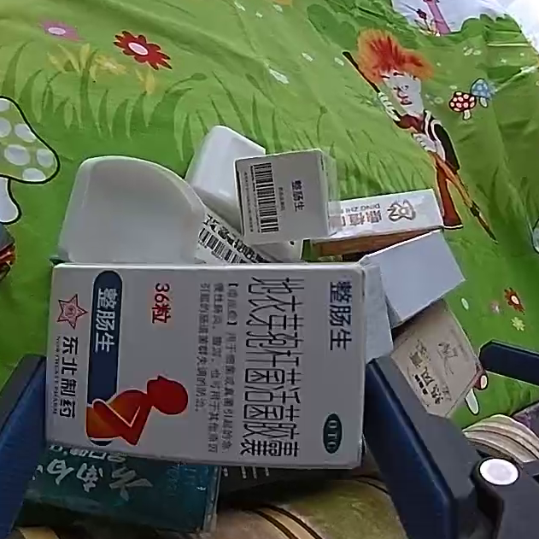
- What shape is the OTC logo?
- Oval
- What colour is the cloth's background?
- Bright green
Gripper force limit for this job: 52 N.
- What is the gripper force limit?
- 52 N
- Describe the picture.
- A gripper's dark blue jaws are around a white medicine box, with more boxes and white plastic items piled behind it on a green cartoon-print cloth.
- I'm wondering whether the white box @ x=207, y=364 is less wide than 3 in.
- yes
